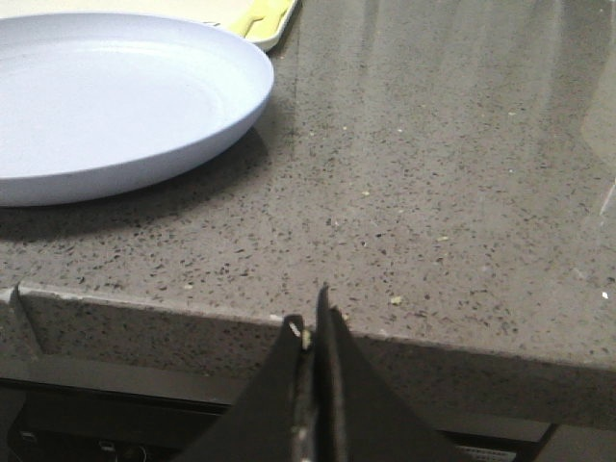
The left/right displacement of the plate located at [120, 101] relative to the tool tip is 0.12m left.
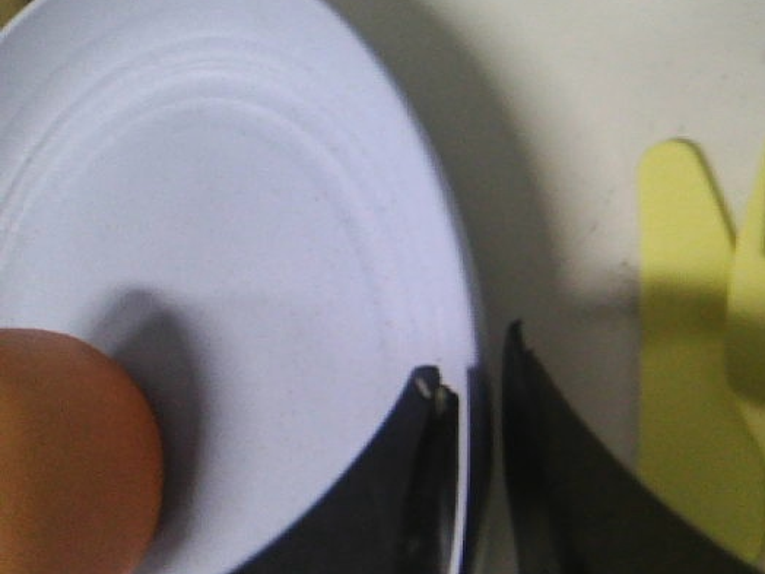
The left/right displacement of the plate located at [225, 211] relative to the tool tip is 0.06m left.
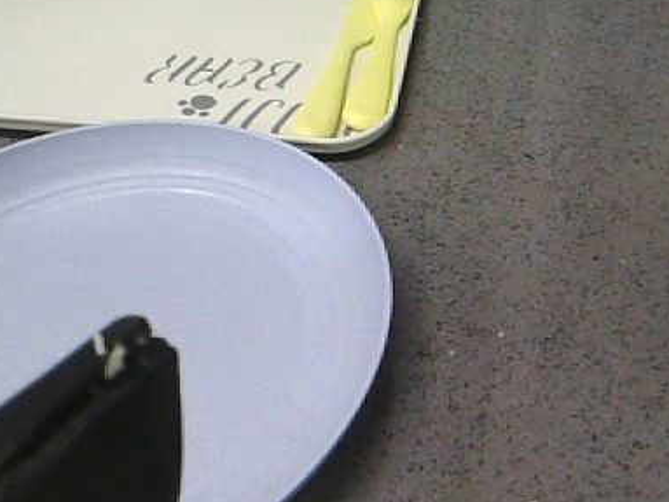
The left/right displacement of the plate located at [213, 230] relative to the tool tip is 0.10m left.
